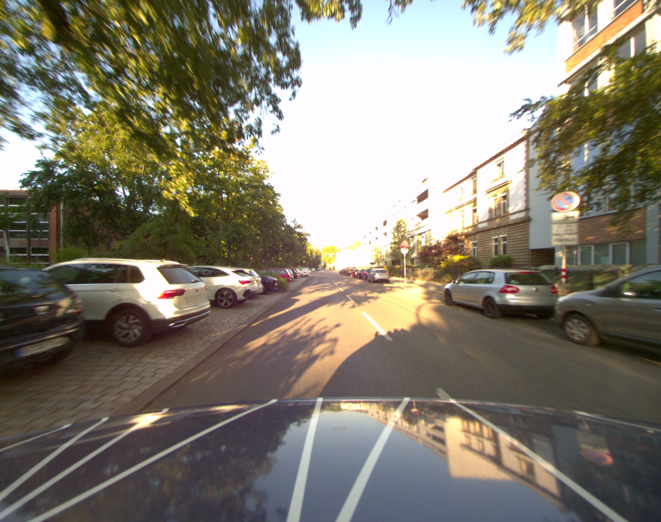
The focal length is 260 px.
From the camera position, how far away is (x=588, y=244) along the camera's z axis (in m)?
15.2

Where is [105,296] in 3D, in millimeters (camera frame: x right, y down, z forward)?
(-4131, 650, 4530)

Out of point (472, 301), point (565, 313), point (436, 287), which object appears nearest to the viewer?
point (565, 313)

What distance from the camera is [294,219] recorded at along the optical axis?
49.7 meters

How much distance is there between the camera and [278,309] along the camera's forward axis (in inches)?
412

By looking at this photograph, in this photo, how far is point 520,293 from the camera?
7.19 meters

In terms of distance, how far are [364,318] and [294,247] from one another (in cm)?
3494

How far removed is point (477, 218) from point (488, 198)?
11.2 feet

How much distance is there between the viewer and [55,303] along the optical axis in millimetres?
3399

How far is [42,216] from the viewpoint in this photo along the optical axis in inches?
792

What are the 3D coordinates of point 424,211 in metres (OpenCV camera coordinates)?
(14.24, -7.45, 40.19)

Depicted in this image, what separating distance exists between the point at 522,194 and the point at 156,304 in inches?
1044

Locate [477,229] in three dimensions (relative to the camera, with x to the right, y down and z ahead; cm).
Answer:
(1551, -333, 2798)

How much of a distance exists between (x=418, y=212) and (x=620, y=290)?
38.7m

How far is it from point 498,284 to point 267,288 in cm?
1067

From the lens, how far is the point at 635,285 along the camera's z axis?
439 centimetres

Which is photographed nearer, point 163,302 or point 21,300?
point 21,300

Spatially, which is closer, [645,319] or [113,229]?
[645,319]

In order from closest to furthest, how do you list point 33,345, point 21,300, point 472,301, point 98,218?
point 33,345 → point 21,300 → point 472,301 → point 98,218

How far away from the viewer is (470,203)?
99.4 ft

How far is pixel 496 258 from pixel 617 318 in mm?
20317

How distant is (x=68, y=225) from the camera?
64.7 ft

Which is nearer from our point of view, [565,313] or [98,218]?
[565,313]
